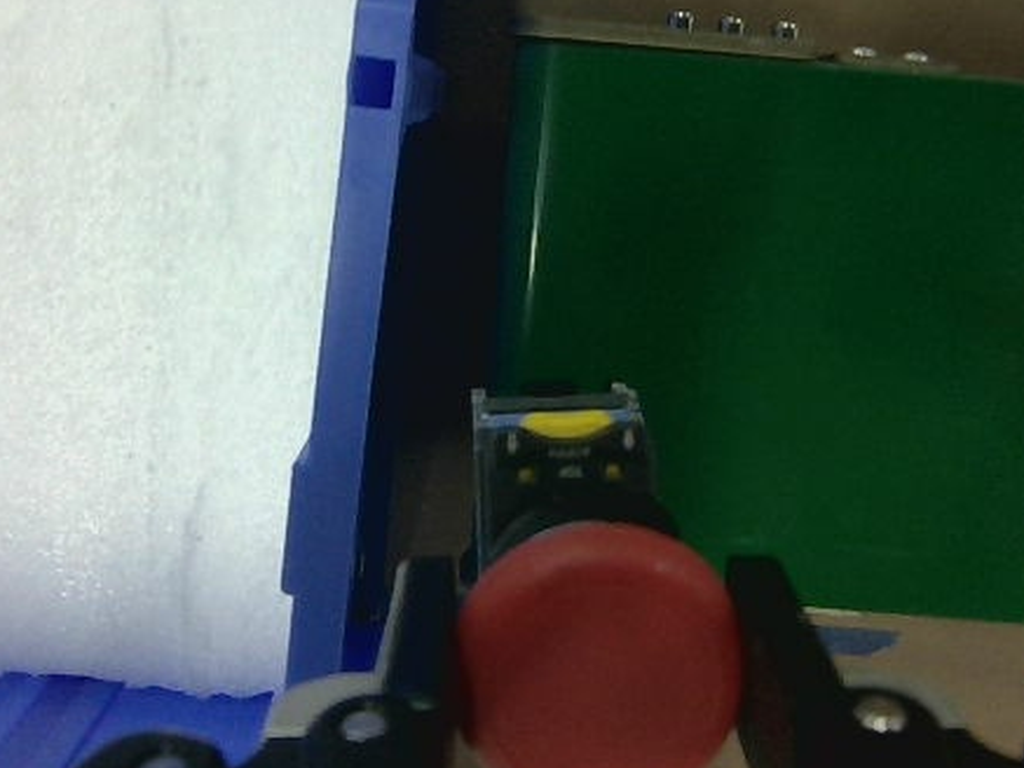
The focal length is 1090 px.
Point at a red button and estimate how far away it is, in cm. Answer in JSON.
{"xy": [598, 631], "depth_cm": 13.7}
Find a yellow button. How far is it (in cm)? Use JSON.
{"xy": [551, 422], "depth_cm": 18.3}
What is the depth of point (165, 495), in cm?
34.1
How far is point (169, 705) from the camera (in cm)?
34.5
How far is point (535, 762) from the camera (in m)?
0.139
